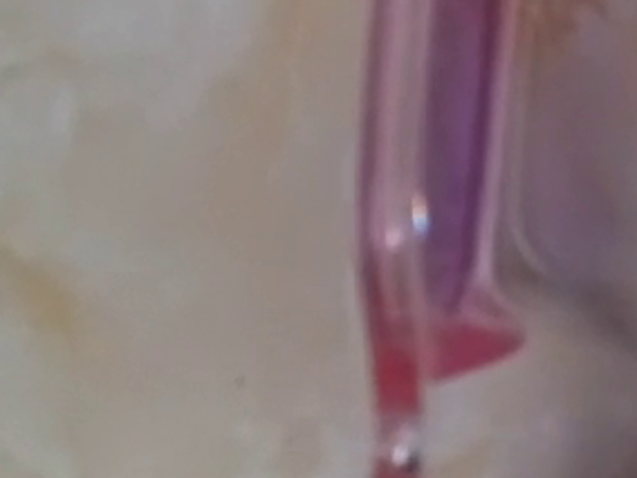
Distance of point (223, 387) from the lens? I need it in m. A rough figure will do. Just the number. 0.14
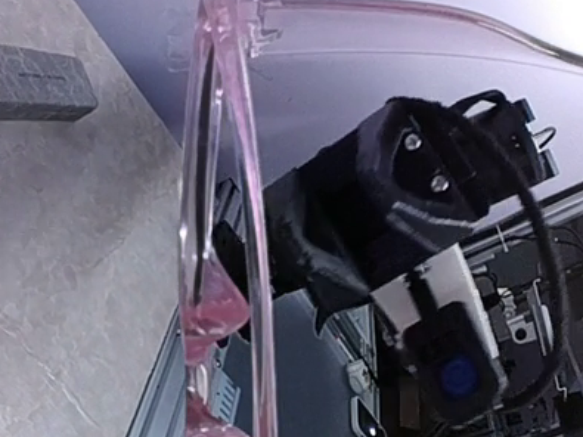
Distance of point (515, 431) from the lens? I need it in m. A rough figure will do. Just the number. 3.36
